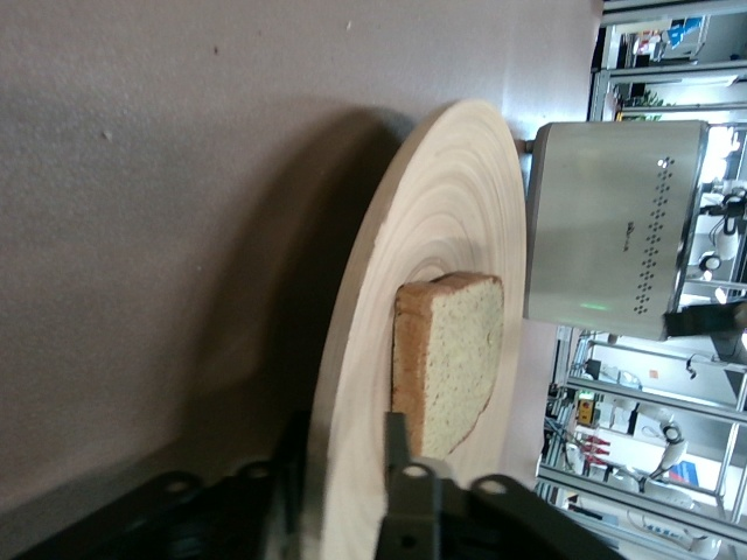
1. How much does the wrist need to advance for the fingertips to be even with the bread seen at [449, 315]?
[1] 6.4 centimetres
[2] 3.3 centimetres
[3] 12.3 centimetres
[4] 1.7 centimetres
[1] 6.4 centimetres
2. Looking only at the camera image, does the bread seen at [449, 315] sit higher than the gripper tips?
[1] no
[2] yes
[2] yes
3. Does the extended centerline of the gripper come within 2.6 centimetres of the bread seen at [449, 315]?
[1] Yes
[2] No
[2] No
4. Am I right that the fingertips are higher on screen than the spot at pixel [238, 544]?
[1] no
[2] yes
[2] yes
